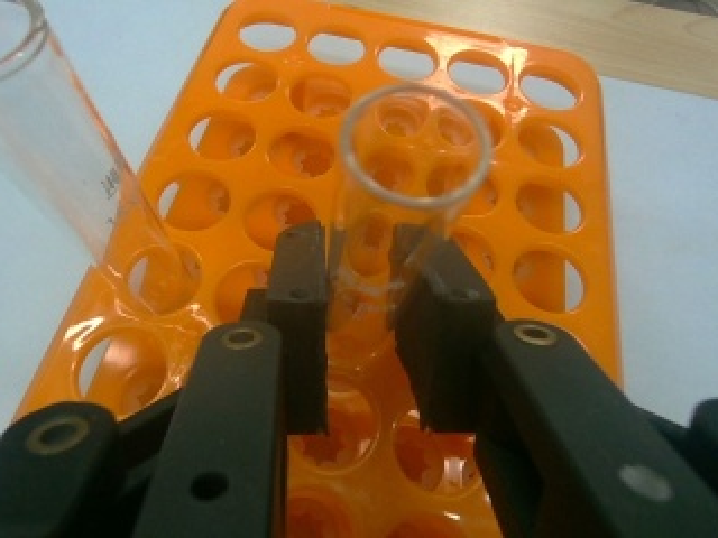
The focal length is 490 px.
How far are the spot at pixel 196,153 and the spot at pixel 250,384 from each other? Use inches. about 3.3 in
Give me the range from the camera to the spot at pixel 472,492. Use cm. about 9.7 cm
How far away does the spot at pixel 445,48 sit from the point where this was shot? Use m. about 0.158 m
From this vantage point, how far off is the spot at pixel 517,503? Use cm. about 6.7 cm
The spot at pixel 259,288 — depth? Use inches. about 4.0 in
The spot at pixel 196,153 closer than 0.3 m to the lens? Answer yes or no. yes
